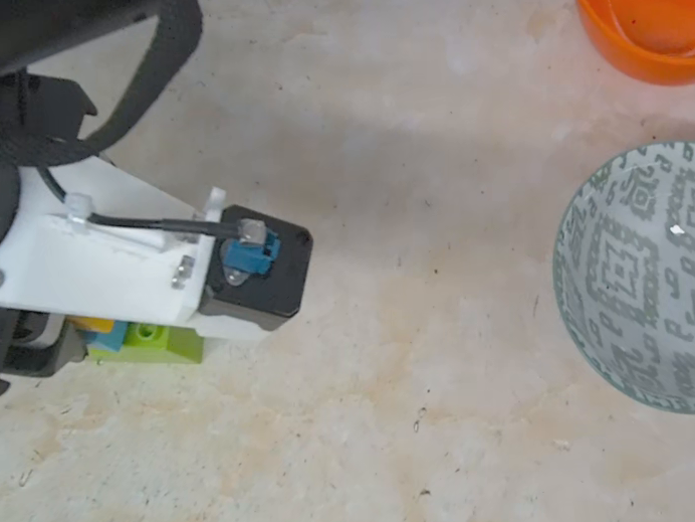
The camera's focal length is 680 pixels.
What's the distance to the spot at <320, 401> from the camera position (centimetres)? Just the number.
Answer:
34.3
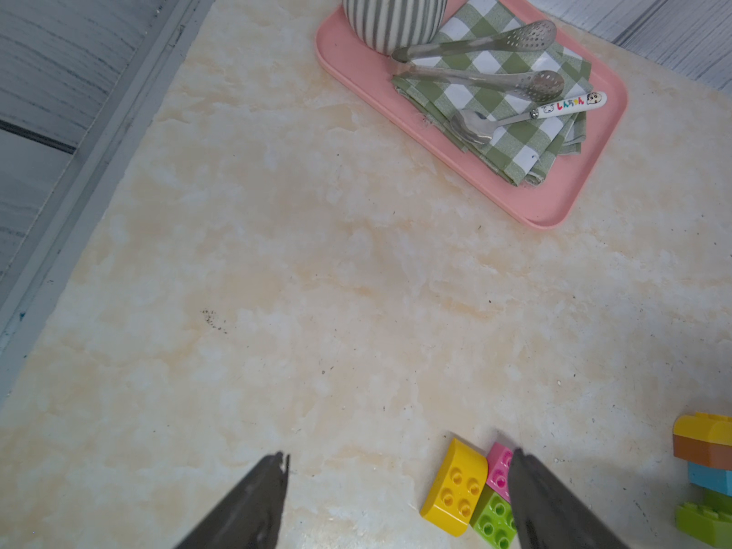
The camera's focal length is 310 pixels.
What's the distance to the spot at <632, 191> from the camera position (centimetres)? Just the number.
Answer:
31.8
